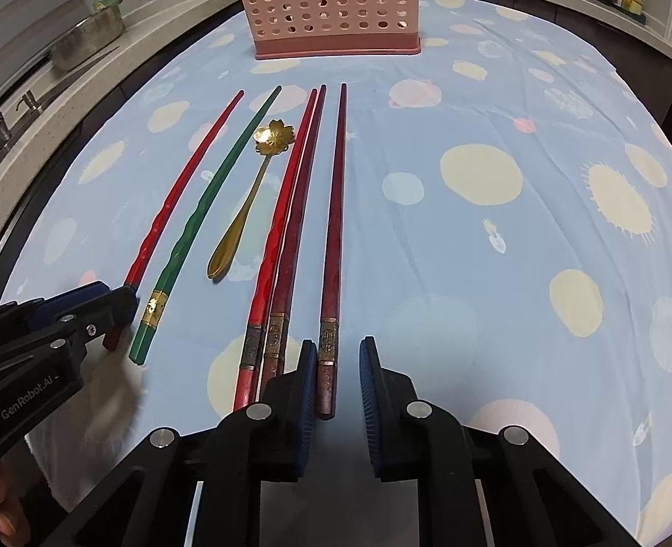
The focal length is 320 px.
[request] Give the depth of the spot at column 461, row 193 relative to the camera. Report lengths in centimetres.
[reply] 15.9 cm
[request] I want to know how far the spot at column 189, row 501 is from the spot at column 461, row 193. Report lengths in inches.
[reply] 7.0 in
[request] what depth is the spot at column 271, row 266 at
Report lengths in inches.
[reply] 5.9 in
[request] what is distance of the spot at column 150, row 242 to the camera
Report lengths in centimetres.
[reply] 17.2 cm
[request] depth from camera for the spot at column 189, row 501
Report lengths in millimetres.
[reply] 57 mm
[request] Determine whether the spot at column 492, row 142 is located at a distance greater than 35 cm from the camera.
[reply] No
